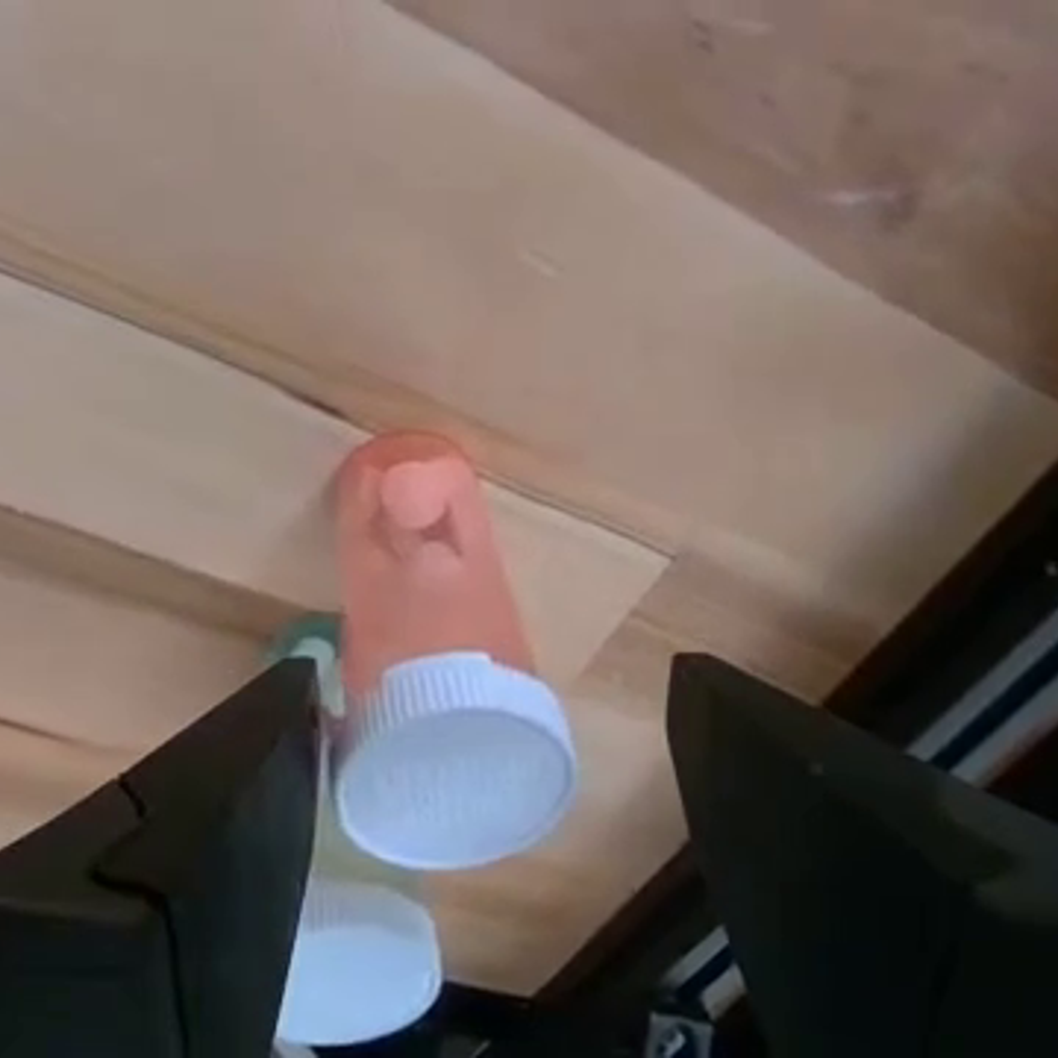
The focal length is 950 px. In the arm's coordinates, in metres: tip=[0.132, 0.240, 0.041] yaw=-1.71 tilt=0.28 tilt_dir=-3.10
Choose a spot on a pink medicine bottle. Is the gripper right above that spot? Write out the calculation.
Pink medicine bottle: at (454, 753)
Going straight down, the gripper lands at: (511, 689)
Offset right in the image: about -0.008 m
Offset up in the image: about 0.001 m
Image right, in the arm's axes = (cos(yaw), sin(yaw)) = (cos(-1.71), sin(-1.71)) = (-0.139, -0.990)
Image up, in the arm's axes = (-sin(yaw), cos(yaw)) = (0.990, -0.139)
Move = offset right * image right + offset up * image up = -0.008 * (-0.139, -0.990) + 0.001 * (0.990, -0.139) = (0.002, 0.008) m
Target = tip + move = (0.132, 0.240) + (0.002, 0.008) = (0.134, 0.248) m
Length of the move = sqrt(0.002^2 + 0.008^2) = 0.008 m
Lined up (within 0.02 m)? 0.008 < 0.02, so yes
